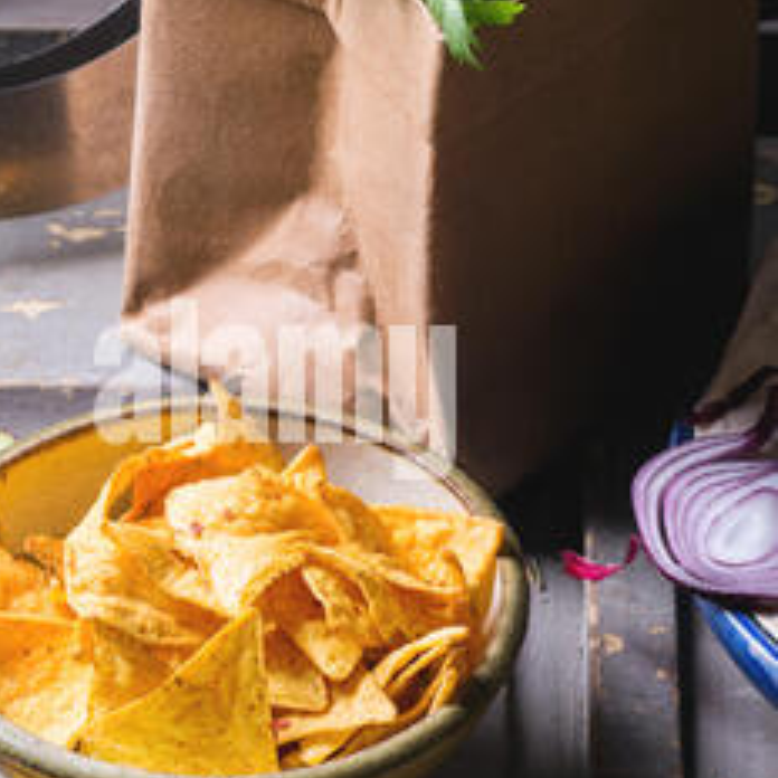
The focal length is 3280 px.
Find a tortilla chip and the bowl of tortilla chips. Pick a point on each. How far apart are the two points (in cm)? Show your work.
Tortilla chip: at (199, 715), depth ≈ 86.2 cm
Bowl of tortilla chips: at (216, 618), depth ≈ 90.1 cm
Gap in the image plane ≈ 2.4 cm
Depth gap = 90.1 - 86.2 = 3.9 cm
Total distance = √(gap in the image plane² + depth gap²) = √(2.4² + 3.9²) = 4.6 cm
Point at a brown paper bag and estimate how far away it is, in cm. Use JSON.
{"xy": [447, 155], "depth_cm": 98.7}
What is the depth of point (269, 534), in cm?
90.5
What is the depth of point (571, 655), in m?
1.00
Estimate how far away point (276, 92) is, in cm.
107.4
